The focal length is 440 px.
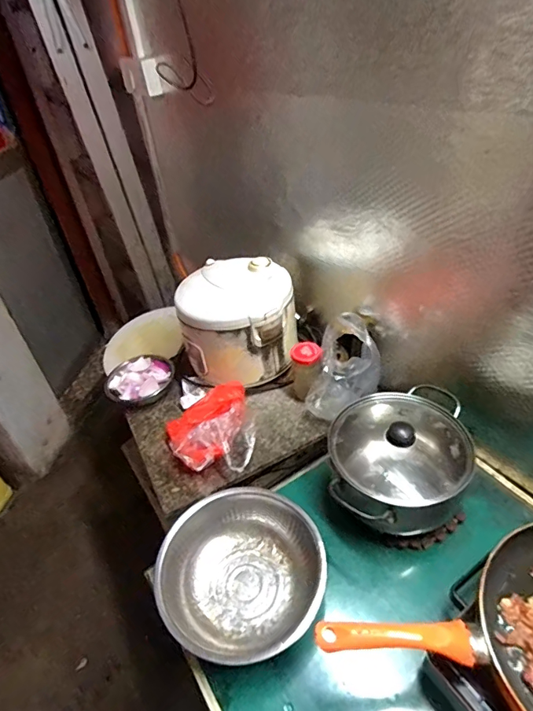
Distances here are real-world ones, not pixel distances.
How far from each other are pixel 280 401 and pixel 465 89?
65.9 centimetres

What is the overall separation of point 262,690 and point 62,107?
5.898 feet

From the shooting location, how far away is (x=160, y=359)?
3.551 ft

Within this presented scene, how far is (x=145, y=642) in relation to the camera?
4.849 feet

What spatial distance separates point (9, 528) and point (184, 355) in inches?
51.19

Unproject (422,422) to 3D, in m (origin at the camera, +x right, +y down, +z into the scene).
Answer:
(0.257, 0.111, 0.721)

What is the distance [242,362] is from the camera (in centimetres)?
96.2

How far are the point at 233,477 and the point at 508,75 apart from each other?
759mm

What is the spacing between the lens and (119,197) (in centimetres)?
171.0

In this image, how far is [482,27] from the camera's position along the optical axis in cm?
52.8

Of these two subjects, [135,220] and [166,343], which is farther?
[135,220]

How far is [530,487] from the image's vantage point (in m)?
0.768

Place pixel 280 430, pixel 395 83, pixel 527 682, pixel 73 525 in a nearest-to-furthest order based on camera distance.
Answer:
pixel 527 682
pixel 395 83
pixel 280 430
pixel 73 525

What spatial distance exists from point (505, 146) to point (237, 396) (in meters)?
0.622

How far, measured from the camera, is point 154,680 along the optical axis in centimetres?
140.6

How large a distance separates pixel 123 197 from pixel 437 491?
1.572 meters

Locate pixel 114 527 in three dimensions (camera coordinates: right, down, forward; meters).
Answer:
(-0.627, 0.708, 1.803)

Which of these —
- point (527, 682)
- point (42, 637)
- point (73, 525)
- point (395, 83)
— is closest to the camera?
point (527, 682)

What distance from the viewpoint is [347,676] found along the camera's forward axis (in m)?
0.676

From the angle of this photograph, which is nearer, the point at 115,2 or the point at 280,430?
the point at 280,430

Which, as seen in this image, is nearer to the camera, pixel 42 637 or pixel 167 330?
pixel 167 330

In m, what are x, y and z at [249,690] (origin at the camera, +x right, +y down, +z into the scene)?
(-0.022, 0.438, 0.572)

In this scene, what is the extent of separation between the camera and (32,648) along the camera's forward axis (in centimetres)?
147.5
